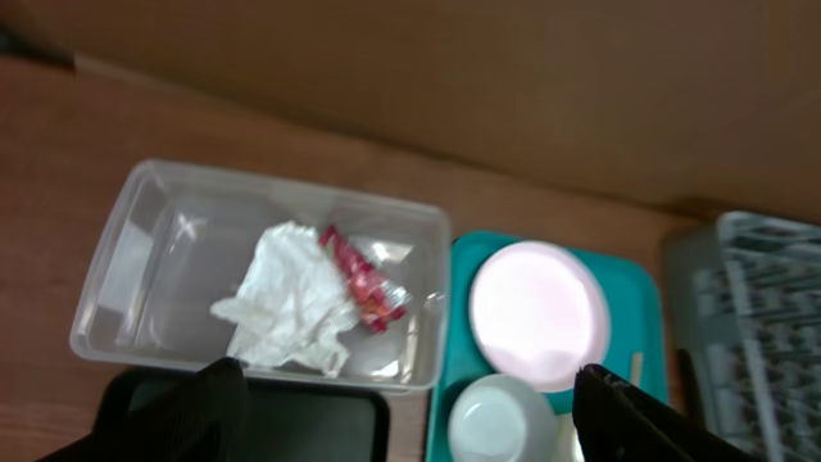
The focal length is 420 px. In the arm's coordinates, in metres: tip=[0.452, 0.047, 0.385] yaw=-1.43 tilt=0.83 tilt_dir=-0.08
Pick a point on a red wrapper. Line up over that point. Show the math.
Red wrapper: at (380, 295)
Where the gripper would land: (327, 382)
Error right in the image ≈ 0.055 m
Error up in the image ≈ 0.096 m
Image right, in the arm's axes = (cos(yaw), sin(yaw)) = (cos(-1.43), sin(-1.43)) = (0.140, -0.990)
Image up, in the arm's axes = (-sin(yaw), cos(yaw)) = (0.990, 0.140)
Move = error right × image right + error up × image up = 0.055 × (0.140, -0.990) + 0.096 × (0.990, 0.140) = (0.103, -0.041) m
New position = tip + move = (0.452, 0.047) + (0.103, -0.041) = (0.555, 0.006) m
Length of the move = √(0.103² + (-0.041)²) = 0.111 m
Lined up before the move (within 0.02 m)? 0.111 ≥ 0.02, so no
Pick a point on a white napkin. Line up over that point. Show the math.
White napkin: at (291, 308)
Where the gripper would land: (327, 382)
Error right in the image ≈ -0.043 m
Error up in the image ≈ 0.077 m
Image right, in the arm's axes = (cos(yaw), sin(yaw)) = (cos(-1.43), sin(-1.43)) = (0.140, -0.990)
Image up, in the arm's axes = (-sin(yaw), cos(yaw)) = (0.990, 0.140)
Move = error right × image right + error up × image up = -0.043 × (0.140, -0.990) + 0.077 × (0.990, 0.140) = (0.070, 0.053) m
New position = tip + move = (0.452, 0.047) + (0.070, 0.053) = (0.522, 0.100) m
Length of the move = √(0.070² + 0.053²) = 0.088 m
Lined up before the move (within 0.02 m)? 0.088 ≥ 0.02, so no
